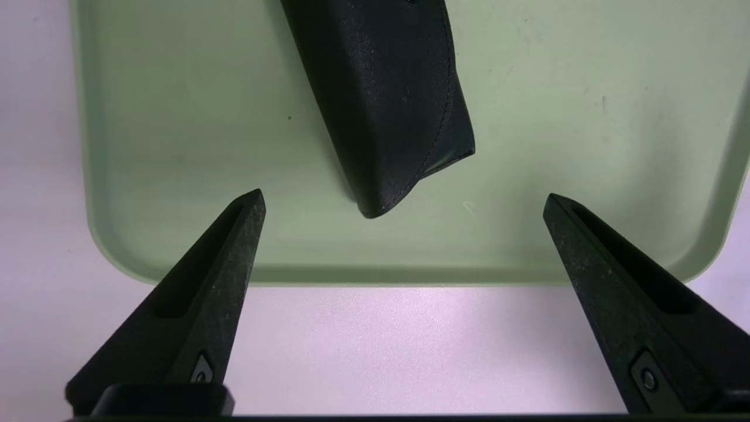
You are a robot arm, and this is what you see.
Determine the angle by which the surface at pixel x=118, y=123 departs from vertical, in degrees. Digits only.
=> 89
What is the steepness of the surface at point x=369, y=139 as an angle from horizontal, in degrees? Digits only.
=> 14
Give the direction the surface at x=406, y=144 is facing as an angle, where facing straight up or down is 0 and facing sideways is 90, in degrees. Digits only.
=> 9
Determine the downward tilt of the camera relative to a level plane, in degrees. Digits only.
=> 71
